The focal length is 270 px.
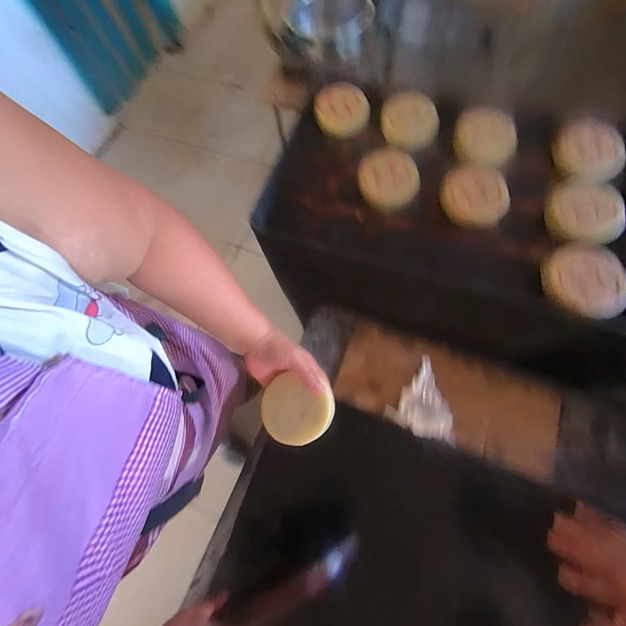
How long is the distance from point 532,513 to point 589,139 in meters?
0.69

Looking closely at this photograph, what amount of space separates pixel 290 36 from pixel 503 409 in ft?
4.72

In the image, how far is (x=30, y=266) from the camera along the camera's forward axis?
0.467 ft

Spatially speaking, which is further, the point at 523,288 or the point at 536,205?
the point at 536,205

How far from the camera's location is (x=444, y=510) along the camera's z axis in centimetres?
60.0

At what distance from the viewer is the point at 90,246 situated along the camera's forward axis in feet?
0.66

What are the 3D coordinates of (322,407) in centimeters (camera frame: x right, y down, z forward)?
(1.3, 12.7, 35.9)

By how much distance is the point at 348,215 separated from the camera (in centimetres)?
47.5

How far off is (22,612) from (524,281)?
1.978ft

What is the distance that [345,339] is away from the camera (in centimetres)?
62.6

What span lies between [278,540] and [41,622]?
44.5cm

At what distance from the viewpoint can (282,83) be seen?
1088 mm

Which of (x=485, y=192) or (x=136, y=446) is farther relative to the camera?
(x=485, y=192)

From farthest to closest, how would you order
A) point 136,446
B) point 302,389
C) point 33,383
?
point 302,389 > point 136,446 > point 33,383

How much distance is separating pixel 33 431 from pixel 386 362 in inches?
21.22

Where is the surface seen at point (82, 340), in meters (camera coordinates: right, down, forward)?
(-0.151, 0.018, 0.177)

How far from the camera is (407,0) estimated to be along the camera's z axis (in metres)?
1.54

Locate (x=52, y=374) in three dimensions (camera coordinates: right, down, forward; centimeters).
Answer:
(-14.8, 3.5, 15.3)

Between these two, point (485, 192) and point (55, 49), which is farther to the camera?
point (55, 49)

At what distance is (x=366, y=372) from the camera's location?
0.59 meters

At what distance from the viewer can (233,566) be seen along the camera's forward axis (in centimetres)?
47.1

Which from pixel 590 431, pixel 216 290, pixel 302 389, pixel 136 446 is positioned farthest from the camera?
pixel 590 431

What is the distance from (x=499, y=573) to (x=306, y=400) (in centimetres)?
54.1
